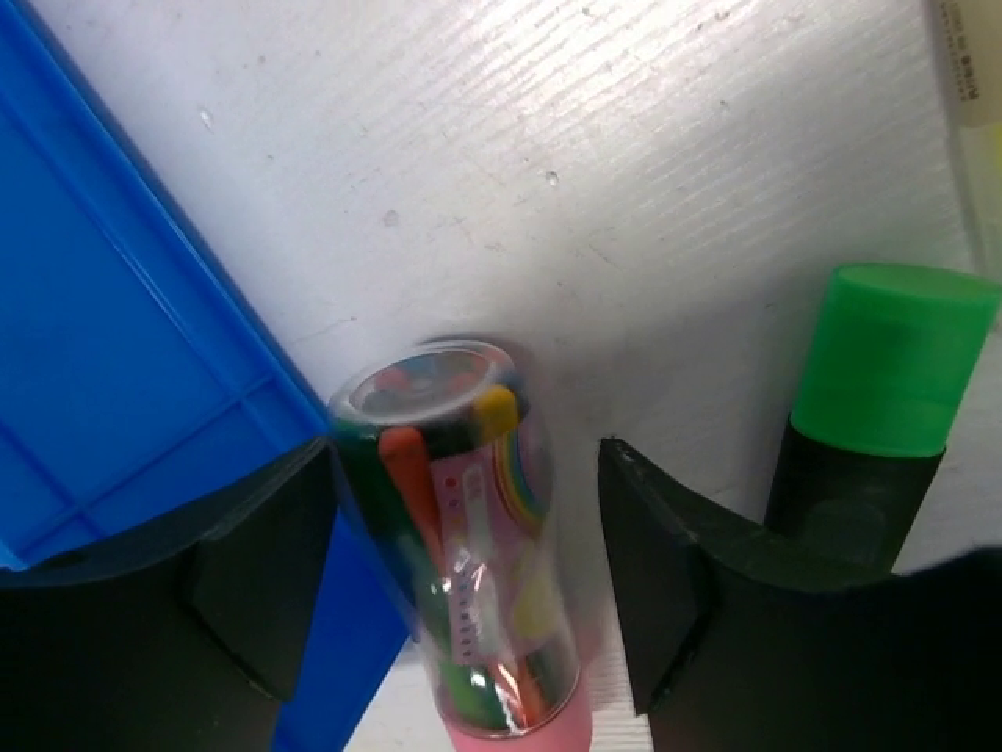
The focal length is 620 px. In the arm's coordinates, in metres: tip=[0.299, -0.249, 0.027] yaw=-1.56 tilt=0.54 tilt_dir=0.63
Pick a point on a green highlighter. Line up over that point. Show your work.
Green highlighter: at (902, 329)
Going straight down, the gripper lands at: (467, 451)
Error right in the image ≈ 0.082 m
Error up in the image ≈ 0.042 m
Image right, in the arm's axes = (cos(yaw), sin(yaw)) = (cos(-1.56), sin(-1.56)) = (0.011, -1.000)
Image up, in the arm's axes = (-sin(yaw), cos(yaw)) = (1.000, 0.011)
Move = error right × image right + error up × image up = 0.082 × (0.011, -1.000) + 0.042 × (1.000, 0.011) = (0.043, -0.082) m
New position = tip + move = (0.299, -0.249) + (0.043, -0.082) = (0.342, -0.331) m
Length of the move = √(0.043² + (-0.082)²) = 0.093 m
Lined up before the move (within 0.02 m)? 0.093 ≥ 0.02, so no
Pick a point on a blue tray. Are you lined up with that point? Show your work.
Blue tray: at (147, 392)
Going straight down, the gripper lands at: (467, 451)
Error right in the image ≈ -0.070 m
Error up in the image ≈ 0.016 m
Image right, in the arm's axes = (cos(yaw), sin(yaw)) = (cos(-1.56), sin(-1.56)) = (0.011, -1.000)
Image up, in the arm's axes = (-sin(yaw), cos(yaw)) = (1.000, 0.011)
Move = error right × image right + error up × image up = -0.070 × (0.011, -1.000) + 0.016 × (1.000, 0.011) = (0.015, 0.070) m
New position = tip + move = (0.299, -0.249) + (0.015, 0.070) = (0.314, -0.179) m
Length of the move = √(0.015² + 0.070²) = 0.072 m
Lined up (within 0.02 m)? 0.072 ≥ 0.02, so no
